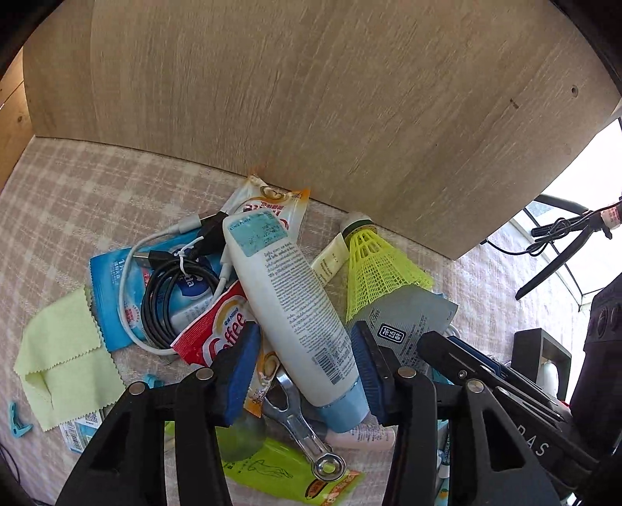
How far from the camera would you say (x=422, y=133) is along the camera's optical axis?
0.392ft

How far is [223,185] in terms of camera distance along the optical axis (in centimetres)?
17.0

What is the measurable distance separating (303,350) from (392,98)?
0.477ft

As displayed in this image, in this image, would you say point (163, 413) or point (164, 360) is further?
point (164, 360)

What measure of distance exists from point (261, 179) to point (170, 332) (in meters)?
0.12

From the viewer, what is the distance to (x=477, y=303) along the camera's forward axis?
0.22 m

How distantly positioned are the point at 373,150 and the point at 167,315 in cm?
16.5

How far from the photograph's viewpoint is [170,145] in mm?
151

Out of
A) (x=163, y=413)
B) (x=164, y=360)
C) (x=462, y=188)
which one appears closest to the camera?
(x=163, y=413)

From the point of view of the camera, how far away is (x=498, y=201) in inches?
5.61

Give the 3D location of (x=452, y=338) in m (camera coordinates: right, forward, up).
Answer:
(0.112, 0.154, -0.058)

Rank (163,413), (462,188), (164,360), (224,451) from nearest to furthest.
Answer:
(163,413) < (224,451) < (164,360) < (462,188)

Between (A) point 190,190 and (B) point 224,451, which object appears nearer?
(B) point 224,451

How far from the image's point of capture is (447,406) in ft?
0.20

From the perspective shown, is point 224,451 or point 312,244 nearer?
point 224,451

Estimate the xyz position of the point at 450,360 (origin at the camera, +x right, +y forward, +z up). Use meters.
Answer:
(0.080, 0.109, -0.054)

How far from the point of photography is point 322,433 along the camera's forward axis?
12.7 centimetres

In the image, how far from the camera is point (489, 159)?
0.12 m

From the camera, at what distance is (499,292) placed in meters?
0.24

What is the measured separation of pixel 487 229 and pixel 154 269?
266 millimetres

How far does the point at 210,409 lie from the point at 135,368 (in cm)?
9.8

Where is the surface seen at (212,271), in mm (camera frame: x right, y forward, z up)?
(-56, 133, -4)

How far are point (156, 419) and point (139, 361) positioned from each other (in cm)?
8.1
